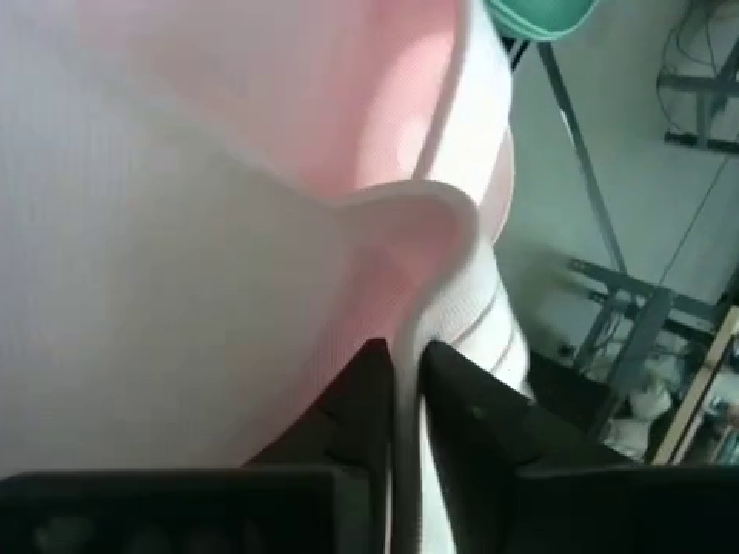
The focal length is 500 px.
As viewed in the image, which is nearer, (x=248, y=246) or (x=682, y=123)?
(x=248, y=246)

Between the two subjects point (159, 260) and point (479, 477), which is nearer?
point (479, 477)

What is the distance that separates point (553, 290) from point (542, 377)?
0.628m

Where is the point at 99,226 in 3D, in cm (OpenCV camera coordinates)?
(-7.2, -1.3, 13.3)

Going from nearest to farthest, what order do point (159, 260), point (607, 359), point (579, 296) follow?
1. point (159, 260)
2. point (607, 359)
3. point (579, 296)

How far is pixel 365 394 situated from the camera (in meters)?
0.078

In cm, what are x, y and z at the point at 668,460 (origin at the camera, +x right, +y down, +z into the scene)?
(136.6, 83.9, 226.4)

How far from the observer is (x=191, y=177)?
0.480 feet

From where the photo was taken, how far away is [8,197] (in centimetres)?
12.0

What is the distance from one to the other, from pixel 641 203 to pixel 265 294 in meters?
3.627

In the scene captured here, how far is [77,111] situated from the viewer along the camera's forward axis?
5.06 inches

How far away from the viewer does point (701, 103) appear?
288.3 centimetres

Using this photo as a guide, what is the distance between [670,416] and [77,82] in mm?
2840

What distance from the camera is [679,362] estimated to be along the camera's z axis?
2441 millimetres

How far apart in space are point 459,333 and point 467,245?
0.059 ft

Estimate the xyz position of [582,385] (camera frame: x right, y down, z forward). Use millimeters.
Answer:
(968, 492, 2264)

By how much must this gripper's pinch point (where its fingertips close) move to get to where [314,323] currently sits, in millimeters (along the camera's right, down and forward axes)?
(-27, -4, 43)

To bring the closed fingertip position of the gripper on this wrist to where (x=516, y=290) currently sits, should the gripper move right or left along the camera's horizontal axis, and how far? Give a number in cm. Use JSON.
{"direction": "right", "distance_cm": 71.3}

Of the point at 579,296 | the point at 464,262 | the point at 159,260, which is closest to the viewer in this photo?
the point at 464,262

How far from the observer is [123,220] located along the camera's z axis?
5.37 inches

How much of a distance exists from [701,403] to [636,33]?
1781 mm

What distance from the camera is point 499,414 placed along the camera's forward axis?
0.071 m

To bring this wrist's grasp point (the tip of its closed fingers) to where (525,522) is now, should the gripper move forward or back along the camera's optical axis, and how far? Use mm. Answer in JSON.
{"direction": "back", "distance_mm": 54}

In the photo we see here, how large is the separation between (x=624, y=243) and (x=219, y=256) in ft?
11.785

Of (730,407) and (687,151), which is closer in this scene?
(730,407)

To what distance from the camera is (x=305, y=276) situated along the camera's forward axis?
0.502 ft

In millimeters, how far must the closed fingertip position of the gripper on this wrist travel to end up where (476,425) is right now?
40
